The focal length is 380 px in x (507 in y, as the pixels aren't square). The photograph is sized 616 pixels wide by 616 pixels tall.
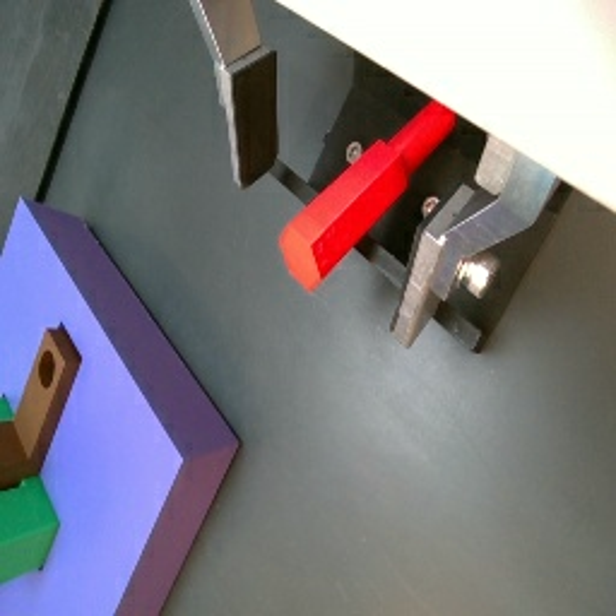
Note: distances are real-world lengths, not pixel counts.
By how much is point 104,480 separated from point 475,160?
0.247 meters

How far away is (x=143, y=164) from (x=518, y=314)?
0.286 metres

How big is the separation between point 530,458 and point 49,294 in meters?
0.309

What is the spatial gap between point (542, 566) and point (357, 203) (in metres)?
0.146

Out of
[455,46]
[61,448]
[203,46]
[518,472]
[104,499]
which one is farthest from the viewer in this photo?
[203,46]

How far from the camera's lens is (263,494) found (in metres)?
0.235

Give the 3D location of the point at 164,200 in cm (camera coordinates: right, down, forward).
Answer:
(-10.7, -6.5, 29.7)

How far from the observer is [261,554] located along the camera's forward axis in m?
0.233

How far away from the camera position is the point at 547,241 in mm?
174

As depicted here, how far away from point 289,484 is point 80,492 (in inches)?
5.27

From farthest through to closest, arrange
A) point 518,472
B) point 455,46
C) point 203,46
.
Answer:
point 203,46, point 518,472, point 455,46

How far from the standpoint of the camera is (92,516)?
23.0 centimetres

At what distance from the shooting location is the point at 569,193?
0.160 m

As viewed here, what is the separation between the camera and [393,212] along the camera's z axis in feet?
0.662

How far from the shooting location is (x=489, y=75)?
65 millimetres

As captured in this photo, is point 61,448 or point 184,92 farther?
point 184,92

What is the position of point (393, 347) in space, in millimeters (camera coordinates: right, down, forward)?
(50, 15, 204)

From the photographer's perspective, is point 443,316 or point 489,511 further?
point 489,511

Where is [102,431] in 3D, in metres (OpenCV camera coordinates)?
(-0.122, 0.056, 0.231)

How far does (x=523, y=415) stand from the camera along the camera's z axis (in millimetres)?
173

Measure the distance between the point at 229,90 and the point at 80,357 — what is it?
0.583 ft

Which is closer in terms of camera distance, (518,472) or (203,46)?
(518,472)

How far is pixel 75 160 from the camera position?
0.361m
